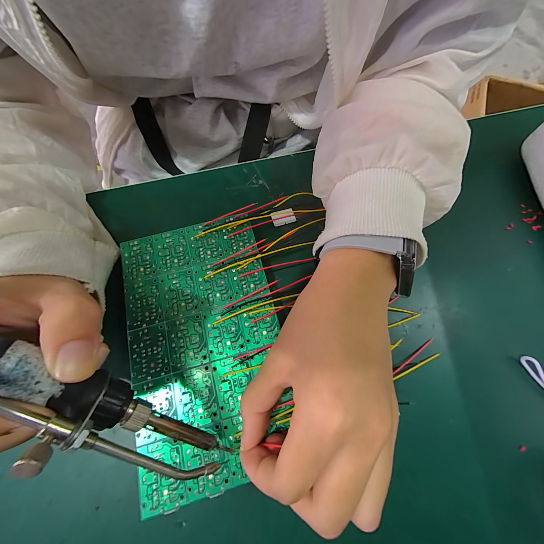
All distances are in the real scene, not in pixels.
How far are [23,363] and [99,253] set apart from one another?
0.313 feet

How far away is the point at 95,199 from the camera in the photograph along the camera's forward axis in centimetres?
20.7

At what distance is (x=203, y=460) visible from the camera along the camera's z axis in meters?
0.138

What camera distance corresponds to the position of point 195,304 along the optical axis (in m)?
0.169

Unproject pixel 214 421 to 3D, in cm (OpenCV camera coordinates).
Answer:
(-3.6, 9.3, 14.5)

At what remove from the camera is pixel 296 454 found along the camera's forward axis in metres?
0.096

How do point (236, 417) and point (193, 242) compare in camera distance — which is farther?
point (193, 242)

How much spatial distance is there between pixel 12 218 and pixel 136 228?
7.5cm

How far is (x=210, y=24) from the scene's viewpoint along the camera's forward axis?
0.170m

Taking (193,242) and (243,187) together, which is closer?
(193,242)

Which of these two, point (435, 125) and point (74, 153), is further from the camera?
point (74, 153)

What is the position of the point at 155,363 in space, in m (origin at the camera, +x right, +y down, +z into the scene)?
(-0.078, 0.061, 0.156)

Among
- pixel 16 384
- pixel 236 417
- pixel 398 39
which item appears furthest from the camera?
pixel 398 39

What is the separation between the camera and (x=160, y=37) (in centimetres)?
18.1

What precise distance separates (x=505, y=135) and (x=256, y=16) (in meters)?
0.256

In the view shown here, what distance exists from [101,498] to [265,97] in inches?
36.63

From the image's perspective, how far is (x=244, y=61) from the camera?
0.206 m

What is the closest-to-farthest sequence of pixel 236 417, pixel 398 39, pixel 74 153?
pixel 236 417 → pixel 398 39 → pixel 74 153

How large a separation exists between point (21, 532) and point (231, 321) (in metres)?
0.709

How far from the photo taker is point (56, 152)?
0.679ft

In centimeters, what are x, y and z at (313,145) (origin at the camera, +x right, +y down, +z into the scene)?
(5.2, -15.8, 29.3)

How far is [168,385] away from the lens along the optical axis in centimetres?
15.1

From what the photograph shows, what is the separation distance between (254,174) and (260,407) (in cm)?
19.1
